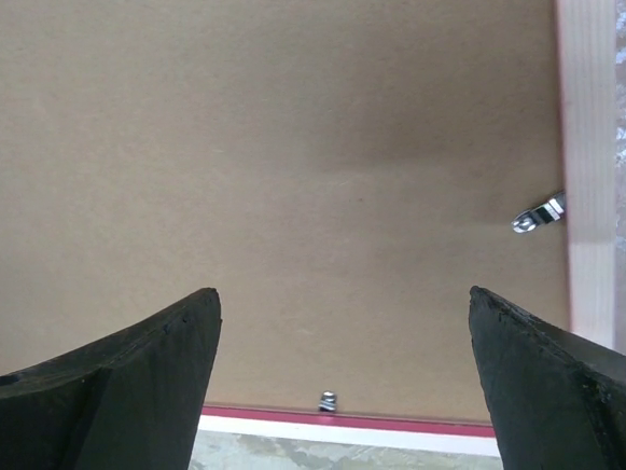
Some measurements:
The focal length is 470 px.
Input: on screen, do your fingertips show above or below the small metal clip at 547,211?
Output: below
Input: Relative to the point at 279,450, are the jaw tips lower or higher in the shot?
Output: higher
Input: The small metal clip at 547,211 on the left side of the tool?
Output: nope
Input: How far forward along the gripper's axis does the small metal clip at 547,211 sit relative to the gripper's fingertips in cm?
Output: 3.9
